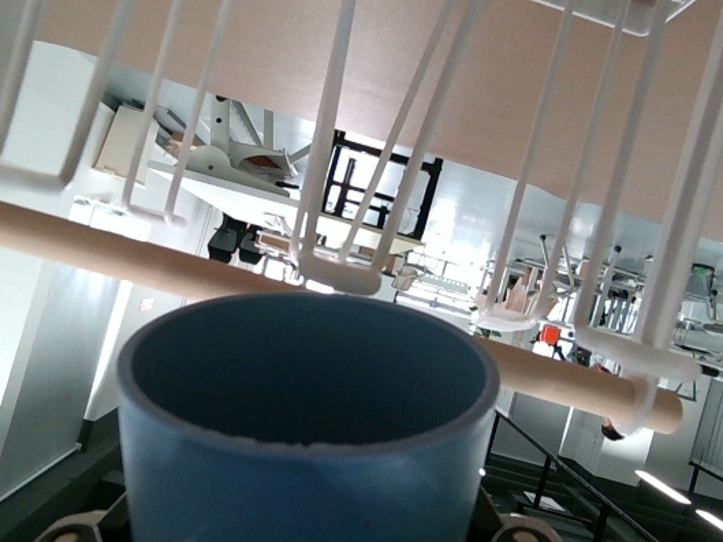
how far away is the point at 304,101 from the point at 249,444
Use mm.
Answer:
465
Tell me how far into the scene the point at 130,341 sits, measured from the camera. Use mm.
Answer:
109
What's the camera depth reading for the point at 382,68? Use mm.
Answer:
378
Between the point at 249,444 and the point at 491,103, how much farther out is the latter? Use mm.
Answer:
297
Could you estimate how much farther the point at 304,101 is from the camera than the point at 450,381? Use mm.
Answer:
375
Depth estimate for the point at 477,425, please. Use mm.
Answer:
96
